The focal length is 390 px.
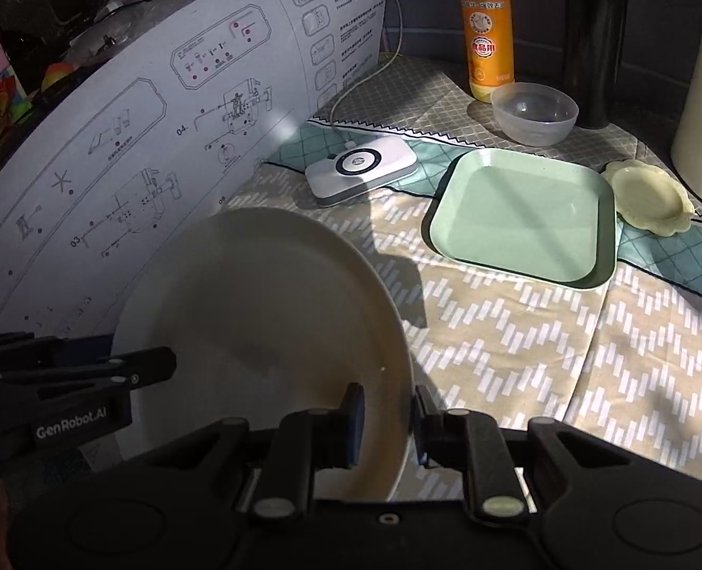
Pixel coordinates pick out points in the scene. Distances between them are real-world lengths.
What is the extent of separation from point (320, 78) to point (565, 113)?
291 mm

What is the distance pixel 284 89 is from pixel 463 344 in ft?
1.104

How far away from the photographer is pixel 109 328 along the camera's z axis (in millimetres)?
338

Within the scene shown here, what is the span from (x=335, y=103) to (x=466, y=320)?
359 millimetres

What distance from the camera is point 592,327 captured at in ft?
0.732

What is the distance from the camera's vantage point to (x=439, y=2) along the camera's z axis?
1.368ft

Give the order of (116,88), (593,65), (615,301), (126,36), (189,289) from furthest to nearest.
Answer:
1. (593,65)
2. (126,36)
3. (116,88)
4. (615,301)
5. (189,289)

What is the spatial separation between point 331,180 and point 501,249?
165mm

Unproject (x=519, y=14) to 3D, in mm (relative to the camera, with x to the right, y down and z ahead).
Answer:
(200, -343, 370)

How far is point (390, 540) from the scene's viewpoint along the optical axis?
4.8cm

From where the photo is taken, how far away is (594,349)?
21.4 centimetres

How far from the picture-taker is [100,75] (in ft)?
0.762

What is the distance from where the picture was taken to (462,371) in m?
0.229

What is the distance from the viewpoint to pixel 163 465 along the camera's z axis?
7.0 centimetres

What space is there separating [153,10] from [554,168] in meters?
0.444

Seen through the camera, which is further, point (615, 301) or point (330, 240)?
point (615, 301)

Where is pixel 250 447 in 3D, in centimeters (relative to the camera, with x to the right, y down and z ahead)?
(-2.5, 3.8, 8.6)

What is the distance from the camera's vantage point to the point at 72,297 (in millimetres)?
290

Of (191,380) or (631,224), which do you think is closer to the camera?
(191,380)

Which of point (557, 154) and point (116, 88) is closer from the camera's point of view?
point (116, 88)

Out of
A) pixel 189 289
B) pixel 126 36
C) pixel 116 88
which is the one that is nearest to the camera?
pixel 189 289

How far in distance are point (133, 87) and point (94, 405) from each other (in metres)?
0.271

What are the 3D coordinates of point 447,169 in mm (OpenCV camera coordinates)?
(88, -108, 344)
